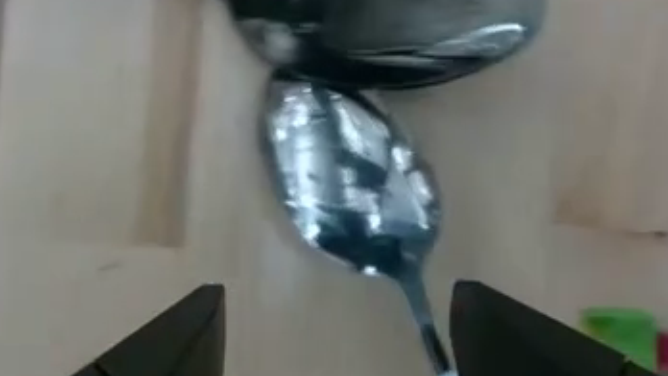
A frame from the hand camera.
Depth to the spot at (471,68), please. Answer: 0.131 metres
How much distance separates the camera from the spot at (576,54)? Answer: 0.161 metres
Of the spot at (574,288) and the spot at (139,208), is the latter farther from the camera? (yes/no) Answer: No
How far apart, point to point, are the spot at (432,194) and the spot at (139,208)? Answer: 0.065 metres
